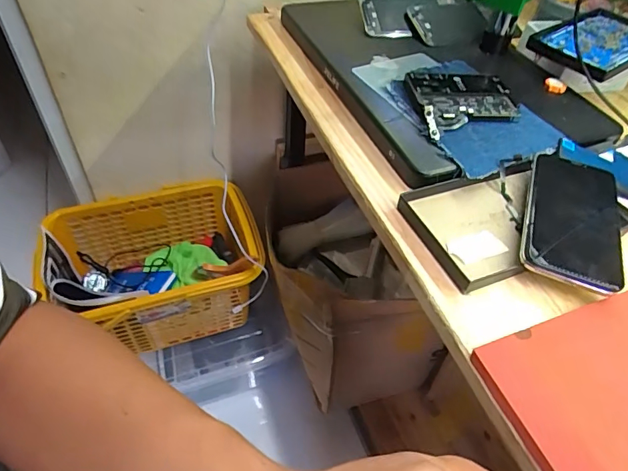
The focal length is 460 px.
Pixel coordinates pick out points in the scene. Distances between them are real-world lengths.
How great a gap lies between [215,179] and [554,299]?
2.151 ft

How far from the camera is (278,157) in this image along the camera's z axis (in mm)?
891

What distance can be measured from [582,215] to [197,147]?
0.608m

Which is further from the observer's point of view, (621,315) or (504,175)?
(504,175)

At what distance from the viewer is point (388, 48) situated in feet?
1.720

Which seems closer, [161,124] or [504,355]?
[504,355]

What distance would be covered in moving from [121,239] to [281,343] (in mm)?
378

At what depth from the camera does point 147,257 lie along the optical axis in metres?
0.940

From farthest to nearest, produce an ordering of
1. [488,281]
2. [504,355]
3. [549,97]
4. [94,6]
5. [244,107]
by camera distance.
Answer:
[244,107] → [94,6] → [549,97] → [488,281] → [504,355]

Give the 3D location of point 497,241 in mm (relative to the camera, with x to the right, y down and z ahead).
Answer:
(148, 5, 365)

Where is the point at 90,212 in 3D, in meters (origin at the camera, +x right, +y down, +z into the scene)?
(-0.403, -0.042, 0.832)

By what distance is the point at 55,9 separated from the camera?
1.995ft

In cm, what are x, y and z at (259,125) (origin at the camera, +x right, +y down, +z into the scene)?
(-10.4, -21.0, 86.5)

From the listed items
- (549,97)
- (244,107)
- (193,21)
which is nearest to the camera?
(549,97)

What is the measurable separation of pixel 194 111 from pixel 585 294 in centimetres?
59.4

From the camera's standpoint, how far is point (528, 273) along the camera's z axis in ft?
1.123

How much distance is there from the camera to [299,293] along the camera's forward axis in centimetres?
71.4

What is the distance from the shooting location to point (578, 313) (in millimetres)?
320

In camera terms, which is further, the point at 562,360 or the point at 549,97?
the point at 549,97

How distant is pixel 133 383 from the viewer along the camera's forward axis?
9.35 inches

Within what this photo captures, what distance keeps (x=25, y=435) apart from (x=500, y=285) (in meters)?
0.307

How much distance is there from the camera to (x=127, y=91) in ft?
2.371

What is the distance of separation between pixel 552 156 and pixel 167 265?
721mm
